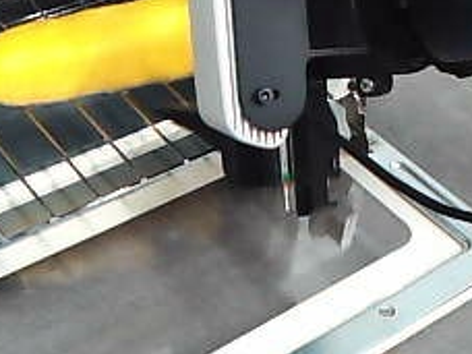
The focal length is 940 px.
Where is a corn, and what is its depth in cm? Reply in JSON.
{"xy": [125, 46], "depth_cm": 33.4}
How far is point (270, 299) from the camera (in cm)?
47.6
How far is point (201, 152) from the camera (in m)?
0.512
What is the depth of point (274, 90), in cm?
29.6
